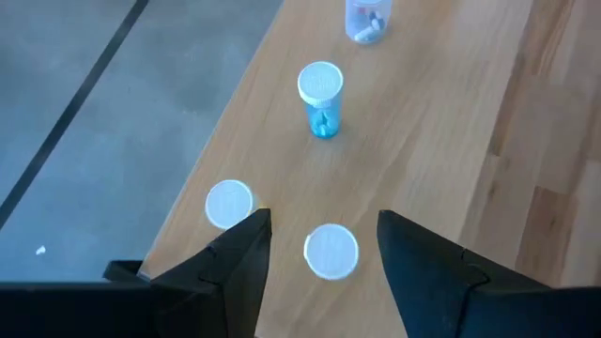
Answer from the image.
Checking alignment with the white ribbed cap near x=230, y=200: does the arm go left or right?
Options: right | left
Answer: left
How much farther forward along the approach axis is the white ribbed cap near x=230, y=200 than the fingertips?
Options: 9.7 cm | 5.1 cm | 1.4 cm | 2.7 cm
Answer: 5.1 cm
